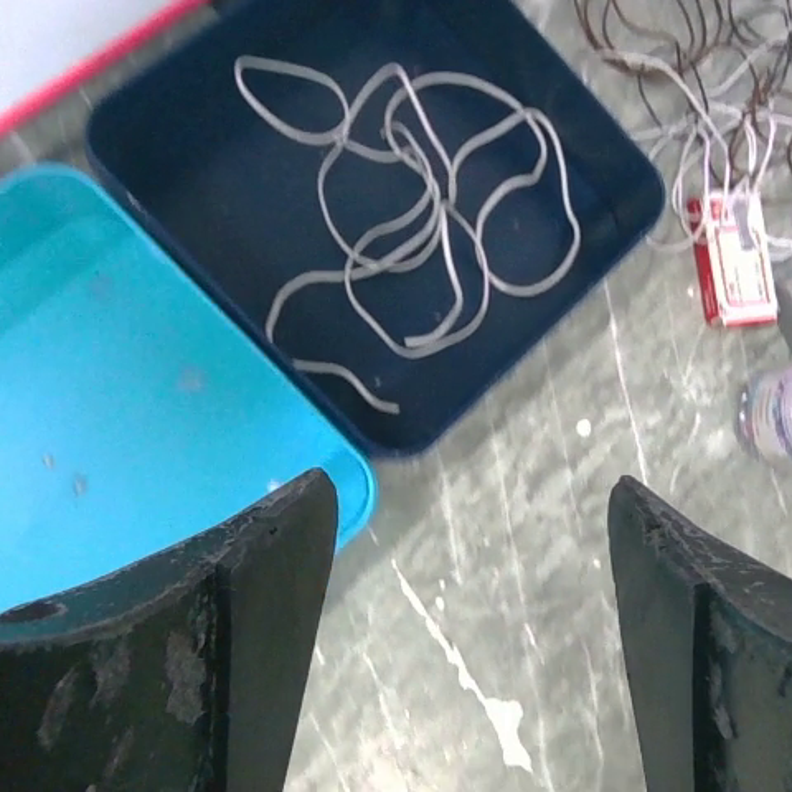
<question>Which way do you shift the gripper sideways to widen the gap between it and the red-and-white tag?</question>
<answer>left</answer>
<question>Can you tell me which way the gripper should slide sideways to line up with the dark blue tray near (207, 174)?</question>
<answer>left</answer>
